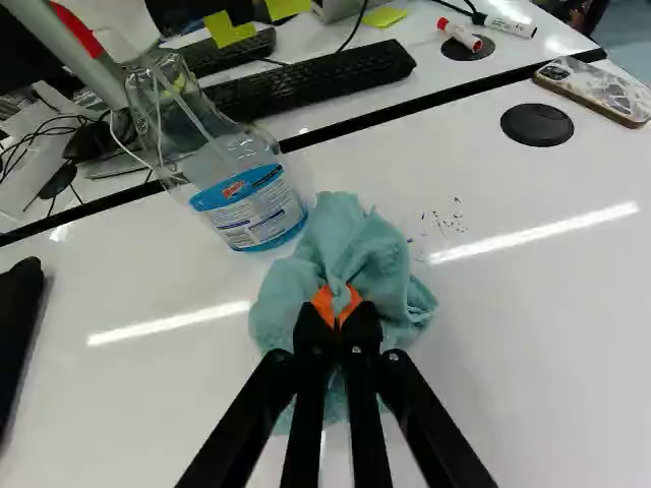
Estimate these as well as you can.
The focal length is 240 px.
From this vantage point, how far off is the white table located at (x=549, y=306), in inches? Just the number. 9.0
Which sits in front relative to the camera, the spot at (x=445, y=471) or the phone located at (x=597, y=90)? spot at (x=445, y=471)
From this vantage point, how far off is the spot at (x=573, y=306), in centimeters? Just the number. 22.4
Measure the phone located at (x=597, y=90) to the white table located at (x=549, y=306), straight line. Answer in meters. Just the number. 0.341
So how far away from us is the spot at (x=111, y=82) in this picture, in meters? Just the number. 0.331
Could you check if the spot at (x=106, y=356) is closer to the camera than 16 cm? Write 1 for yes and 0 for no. 0
